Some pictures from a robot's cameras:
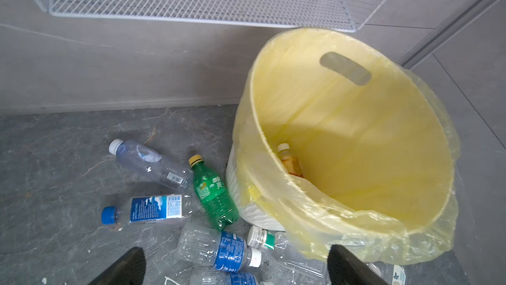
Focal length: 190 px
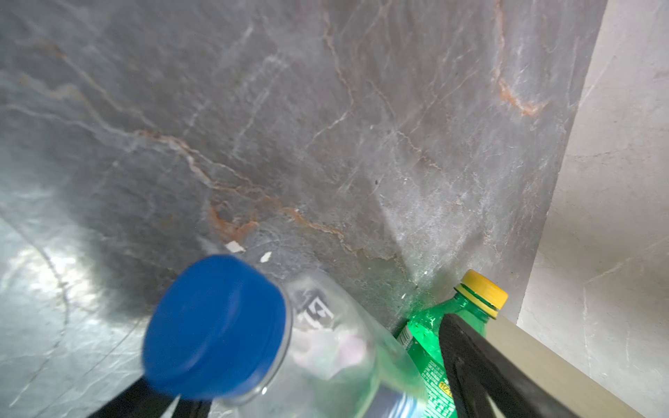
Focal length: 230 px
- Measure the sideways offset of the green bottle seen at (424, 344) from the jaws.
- right 2.7 inches
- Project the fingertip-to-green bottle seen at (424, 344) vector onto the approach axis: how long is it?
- 1.9 inches
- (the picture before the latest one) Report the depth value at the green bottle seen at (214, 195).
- 15.4 inches
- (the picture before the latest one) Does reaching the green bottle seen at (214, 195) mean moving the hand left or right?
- left
